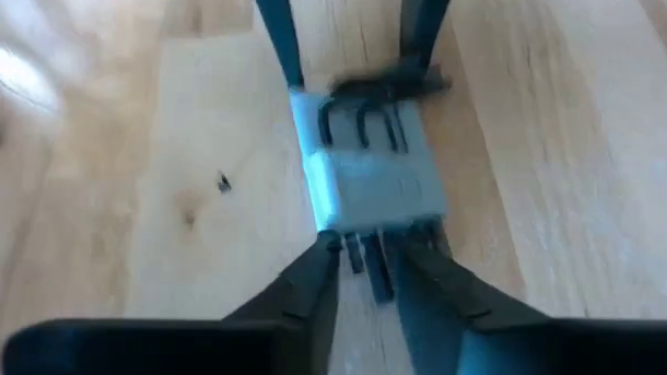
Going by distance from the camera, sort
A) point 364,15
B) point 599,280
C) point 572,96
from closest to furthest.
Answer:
1. point 599,280
2. point 572,96
3. point 364,15

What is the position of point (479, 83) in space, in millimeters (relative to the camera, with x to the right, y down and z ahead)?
(53, -38, 128)

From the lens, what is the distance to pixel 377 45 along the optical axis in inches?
5.42

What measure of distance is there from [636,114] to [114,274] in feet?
0.599

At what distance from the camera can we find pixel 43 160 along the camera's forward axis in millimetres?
132

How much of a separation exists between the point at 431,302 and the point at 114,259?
10.2 cm

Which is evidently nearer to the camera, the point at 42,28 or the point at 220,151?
the point at 220,151

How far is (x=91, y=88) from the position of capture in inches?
5.61

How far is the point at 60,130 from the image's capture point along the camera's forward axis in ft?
0.447

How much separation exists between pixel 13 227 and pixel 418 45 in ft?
0.509

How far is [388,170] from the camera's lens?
11.1 centimetres

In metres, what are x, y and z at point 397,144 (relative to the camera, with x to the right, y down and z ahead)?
(0.021, -0.014, 0.113)

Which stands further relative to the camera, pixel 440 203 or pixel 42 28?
pixel 42 28

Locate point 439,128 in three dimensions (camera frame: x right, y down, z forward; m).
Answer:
(0.037, -0.021, 0.123)

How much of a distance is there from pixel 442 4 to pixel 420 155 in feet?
0.164

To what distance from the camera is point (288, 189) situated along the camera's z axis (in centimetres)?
12.0

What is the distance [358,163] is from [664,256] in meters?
0.094

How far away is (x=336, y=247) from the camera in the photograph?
0.306ft

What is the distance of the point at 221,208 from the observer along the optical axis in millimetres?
119

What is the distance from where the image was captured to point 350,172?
10.8 cm

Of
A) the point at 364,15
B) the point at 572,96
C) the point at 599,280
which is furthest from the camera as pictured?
the point at 364,15

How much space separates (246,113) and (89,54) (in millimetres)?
79

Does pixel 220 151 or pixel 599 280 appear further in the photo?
pixel 220 151
